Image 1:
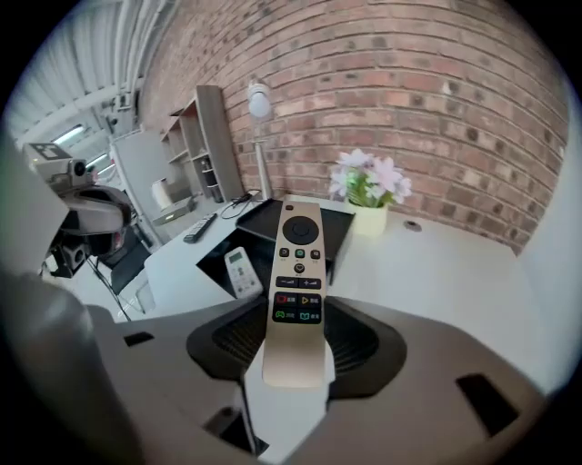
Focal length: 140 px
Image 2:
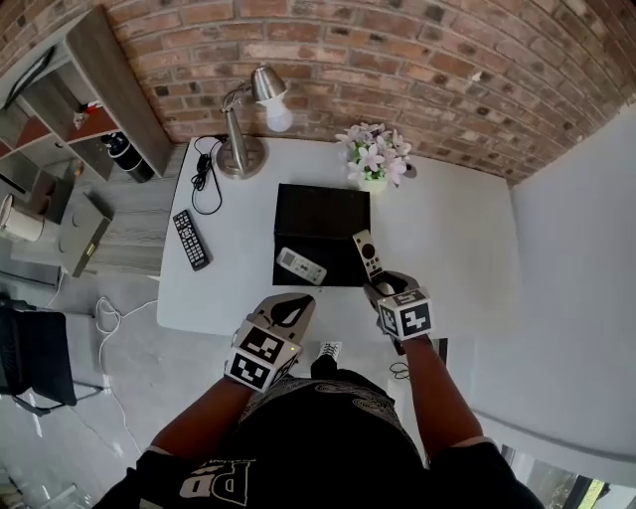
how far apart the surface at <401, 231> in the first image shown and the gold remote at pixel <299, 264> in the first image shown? Between the surface at <401, 231> in the first image shown and the gold remote at pixel <299, 264> in the first image shown, the distance is 37.3 centimeters.
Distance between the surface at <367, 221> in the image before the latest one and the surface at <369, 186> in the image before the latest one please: Measured in 3D, the distance from the surface at <367, 221> in the image before the latest one to the surface at <369, 186> in the image before the latest one is 9.3 centimeters.
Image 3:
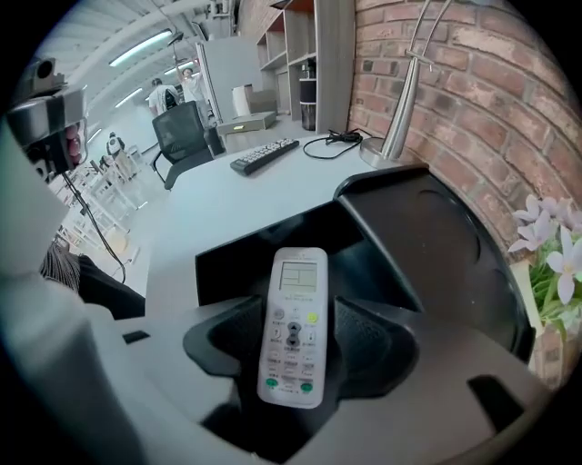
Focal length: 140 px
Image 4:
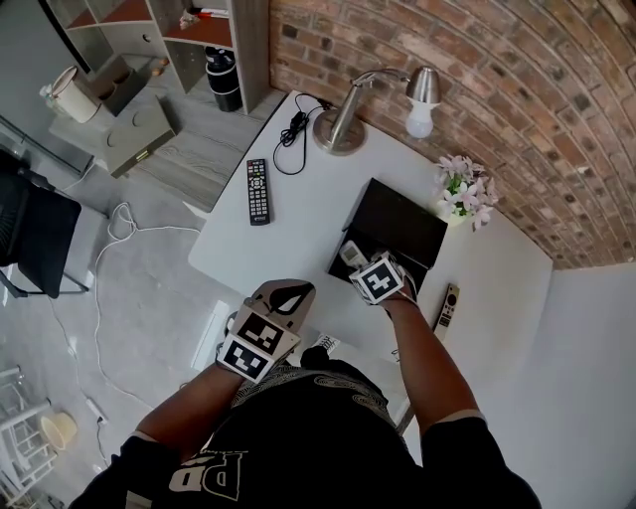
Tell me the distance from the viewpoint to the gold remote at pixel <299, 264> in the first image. From the lens, the gold remote at pixel <299, 264> in the first image is about 10.8 centimeters away.
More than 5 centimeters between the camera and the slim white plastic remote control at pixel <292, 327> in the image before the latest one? Yes.
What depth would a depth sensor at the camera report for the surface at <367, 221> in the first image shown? The picture puts the surface at <367, 221> in the first image shown at a depth of 31.3 centimeters.
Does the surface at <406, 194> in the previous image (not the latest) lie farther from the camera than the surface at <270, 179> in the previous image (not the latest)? No.
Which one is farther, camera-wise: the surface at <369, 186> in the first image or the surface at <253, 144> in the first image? Measured from the camera, the farther of the surface at <369, 186> in the first image and the surface at <253, 144> in the first image is the surface at <253, 144> in the first image.
